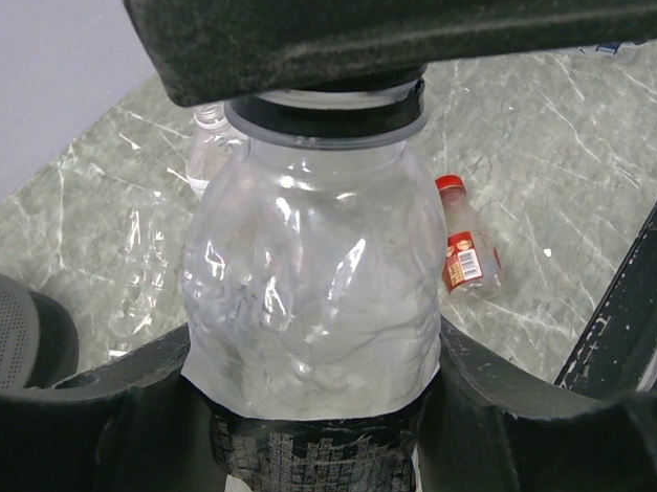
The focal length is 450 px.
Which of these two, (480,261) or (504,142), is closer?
(480,261)

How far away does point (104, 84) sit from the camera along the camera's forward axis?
0.676 meters

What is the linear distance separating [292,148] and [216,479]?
0.271ft

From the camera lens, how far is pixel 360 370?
0.263ft

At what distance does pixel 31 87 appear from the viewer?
23.76 inches

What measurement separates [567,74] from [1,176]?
31.18 inches

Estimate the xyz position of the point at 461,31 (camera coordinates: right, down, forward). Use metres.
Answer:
(0.014, -0.022, 0.046)

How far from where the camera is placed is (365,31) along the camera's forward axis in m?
0.047

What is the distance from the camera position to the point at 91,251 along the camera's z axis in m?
0.584

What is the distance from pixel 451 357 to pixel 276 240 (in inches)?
1.70

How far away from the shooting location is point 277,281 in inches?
2.99

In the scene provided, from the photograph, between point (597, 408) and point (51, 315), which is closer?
point (597, 408)

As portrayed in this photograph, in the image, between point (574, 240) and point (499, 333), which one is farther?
point (574, 240)

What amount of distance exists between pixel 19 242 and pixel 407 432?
2.182 feet

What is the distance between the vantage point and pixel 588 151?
0.557 metres

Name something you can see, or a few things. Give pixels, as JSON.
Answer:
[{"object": "clear crumpled bottle", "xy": [314, 278]}]

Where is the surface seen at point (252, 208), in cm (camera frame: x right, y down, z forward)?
(-1.3, -0.6, 7.8)

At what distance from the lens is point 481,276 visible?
45.0 centimetres
